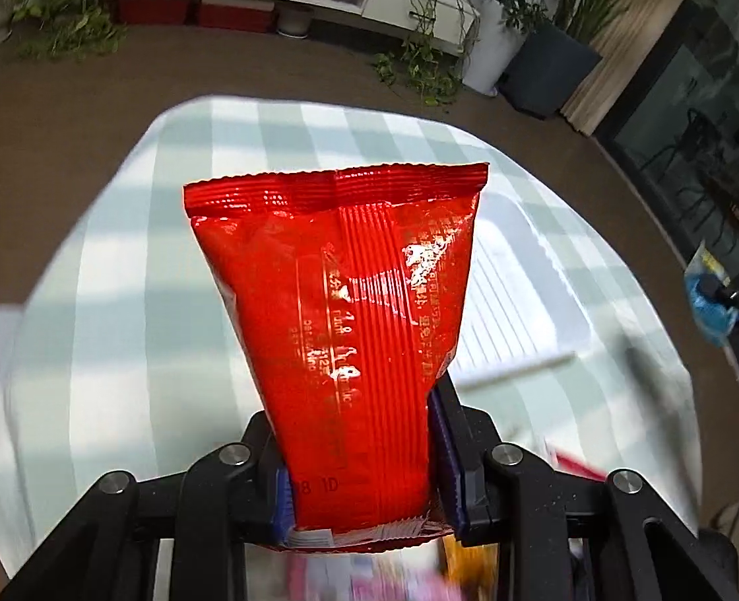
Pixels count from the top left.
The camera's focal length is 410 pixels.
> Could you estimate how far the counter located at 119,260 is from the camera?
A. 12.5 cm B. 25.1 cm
B
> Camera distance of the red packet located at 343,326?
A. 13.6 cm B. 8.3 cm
B
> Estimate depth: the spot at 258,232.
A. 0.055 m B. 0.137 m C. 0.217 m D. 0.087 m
D
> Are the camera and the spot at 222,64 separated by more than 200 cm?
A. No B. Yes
A
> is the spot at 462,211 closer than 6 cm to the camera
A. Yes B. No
B
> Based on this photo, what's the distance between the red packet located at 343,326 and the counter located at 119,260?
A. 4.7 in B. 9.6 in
B
